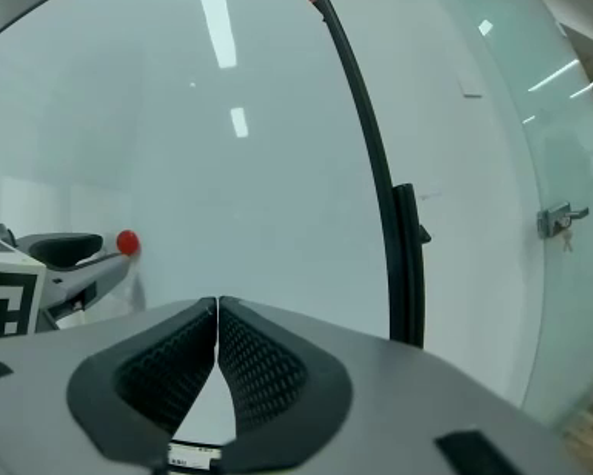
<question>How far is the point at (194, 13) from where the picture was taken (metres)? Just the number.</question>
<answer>0.214</answer>
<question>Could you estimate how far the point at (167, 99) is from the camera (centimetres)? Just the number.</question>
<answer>22.1</answer>
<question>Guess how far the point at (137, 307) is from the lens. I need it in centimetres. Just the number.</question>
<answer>23.4</answer>
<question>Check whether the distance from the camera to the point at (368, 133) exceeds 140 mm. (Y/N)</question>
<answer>Y</answer>
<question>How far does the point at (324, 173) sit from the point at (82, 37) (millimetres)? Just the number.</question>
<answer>460</answer>
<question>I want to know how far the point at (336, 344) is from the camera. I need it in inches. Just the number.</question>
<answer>3.3</answer>
